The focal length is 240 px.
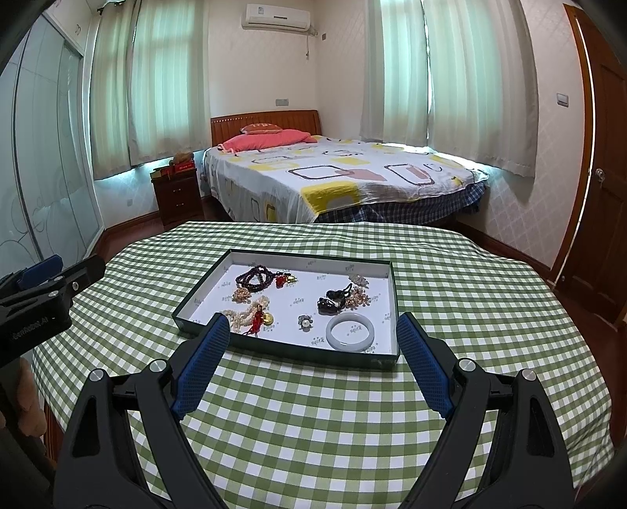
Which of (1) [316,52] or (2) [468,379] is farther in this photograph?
(1) [316,52]

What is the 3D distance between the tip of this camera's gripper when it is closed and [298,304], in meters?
0.271

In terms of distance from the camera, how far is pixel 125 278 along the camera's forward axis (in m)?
0.464

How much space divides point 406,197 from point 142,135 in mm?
2415

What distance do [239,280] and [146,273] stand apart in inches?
10.36

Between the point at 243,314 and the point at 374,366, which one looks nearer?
the point at 374,366

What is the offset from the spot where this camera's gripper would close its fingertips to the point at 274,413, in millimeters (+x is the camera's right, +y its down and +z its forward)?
(-47, 149, 102)

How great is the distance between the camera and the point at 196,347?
8.4 centimetres

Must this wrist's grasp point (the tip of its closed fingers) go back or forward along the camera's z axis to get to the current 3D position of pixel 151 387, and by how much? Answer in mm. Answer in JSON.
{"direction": "back", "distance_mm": 72}

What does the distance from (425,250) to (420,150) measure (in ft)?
5.208

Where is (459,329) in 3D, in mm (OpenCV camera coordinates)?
(232, 122, 321)

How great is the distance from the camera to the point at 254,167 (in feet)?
3.706

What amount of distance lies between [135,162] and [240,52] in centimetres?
168.0

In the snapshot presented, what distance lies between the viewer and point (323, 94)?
2564 millimetres

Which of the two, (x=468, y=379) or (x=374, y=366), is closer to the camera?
(x=468, y=379)

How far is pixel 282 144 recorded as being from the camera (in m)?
2.151

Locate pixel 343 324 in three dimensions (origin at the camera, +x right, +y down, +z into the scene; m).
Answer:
(0.045, 0.109, 0.352)

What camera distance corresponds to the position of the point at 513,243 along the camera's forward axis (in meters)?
1.312

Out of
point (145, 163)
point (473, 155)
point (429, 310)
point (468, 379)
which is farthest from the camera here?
point (145, 163)

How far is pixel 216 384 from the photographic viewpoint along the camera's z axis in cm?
26.2

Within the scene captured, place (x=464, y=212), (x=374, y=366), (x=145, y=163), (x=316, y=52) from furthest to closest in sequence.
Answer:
1. (x=316, y=52)
2. (x=145, y=163)
3. (x=464, y=212)
4. (x=374, y=366)

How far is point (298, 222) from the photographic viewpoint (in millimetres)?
759

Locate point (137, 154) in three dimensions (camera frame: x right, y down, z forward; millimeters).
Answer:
(-1751, -974, 1786)

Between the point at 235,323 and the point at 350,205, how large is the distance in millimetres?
598

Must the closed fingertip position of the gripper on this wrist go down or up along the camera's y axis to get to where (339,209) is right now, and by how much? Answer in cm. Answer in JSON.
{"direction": "up", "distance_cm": 18.2}

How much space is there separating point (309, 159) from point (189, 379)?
52.24 inches

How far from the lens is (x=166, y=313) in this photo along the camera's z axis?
0.373 metres
